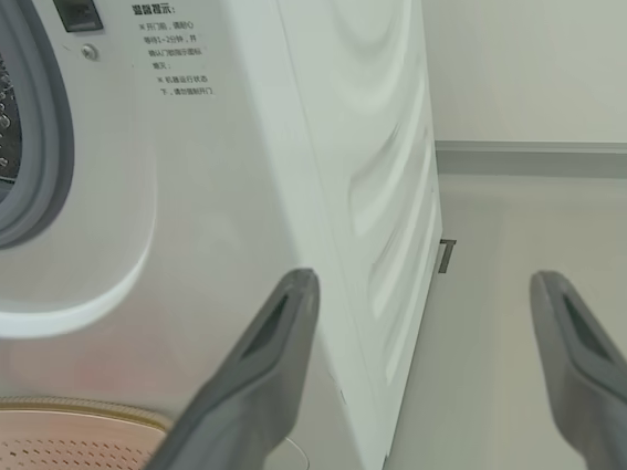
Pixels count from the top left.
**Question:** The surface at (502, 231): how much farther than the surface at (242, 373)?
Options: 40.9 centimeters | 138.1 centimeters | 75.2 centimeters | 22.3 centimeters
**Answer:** 75.2 centimeters

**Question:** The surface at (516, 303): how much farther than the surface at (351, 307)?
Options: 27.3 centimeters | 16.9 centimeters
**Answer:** 27.3 centimeters

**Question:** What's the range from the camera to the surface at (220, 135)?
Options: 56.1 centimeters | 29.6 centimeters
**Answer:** 29.6 centimeters

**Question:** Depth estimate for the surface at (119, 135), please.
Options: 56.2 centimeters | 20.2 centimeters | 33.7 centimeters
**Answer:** 33.7 centimeters

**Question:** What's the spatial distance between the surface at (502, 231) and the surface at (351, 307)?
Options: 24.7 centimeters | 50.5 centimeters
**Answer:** 50.5 centimeters

